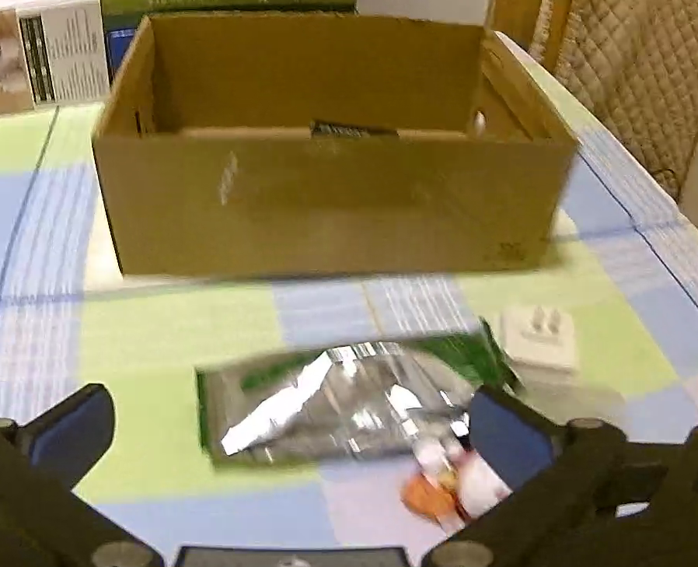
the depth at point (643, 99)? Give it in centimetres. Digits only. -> 91.4
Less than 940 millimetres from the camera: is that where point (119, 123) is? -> yep
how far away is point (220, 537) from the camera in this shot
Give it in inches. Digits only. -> 11.8
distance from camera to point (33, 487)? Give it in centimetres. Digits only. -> 7.1
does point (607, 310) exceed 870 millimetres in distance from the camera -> nope
